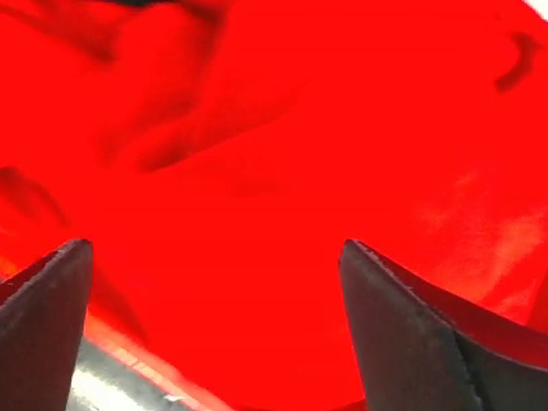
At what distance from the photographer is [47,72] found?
0.756 ft

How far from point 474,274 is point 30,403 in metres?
0.176

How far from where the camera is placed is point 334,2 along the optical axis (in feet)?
0.685

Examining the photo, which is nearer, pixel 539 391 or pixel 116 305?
pixel 539 391

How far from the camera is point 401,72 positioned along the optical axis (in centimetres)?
20.8

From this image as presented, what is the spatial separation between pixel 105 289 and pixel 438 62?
0.590 feet

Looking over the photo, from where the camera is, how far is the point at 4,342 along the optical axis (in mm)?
90

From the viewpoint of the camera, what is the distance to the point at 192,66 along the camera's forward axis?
0.219m

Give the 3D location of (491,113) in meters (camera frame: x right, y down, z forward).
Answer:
(0.084, -0.036, 0.218)

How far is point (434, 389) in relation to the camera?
9.3 cm

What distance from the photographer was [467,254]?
221 mm

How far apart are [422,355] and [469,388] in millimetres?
17

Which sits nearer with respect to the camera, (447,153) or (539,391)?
(539,391)

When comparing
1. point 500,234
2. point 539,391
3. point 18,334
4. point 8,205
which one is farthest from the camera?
point 8,205

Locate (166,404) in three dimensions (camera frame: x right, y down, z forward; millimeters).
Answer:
(-73, 135, 362)

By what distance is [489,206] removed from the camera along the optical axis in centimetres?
22.0

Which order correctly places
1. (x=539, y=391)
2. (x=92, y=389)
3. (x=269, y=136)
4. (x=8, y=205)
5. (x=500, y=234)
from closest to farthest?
(x=539, y=391) < (x=269, y=136) < (x=500, y=234) < (x=8, y=205) < (x=92, y=389)

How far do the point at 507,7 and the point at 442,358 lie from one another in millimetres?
180

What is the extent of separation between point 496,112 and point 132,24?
15.3 cm

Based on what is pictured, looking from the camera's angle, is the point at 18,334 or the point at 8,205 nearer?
the point at 18,334

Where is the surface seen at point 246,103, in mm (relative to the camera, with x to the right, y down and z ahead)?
(-11, -39, 207)

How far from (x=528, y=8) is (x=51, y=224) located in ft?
0.772

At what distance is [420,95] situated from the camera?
20.9 centimetres
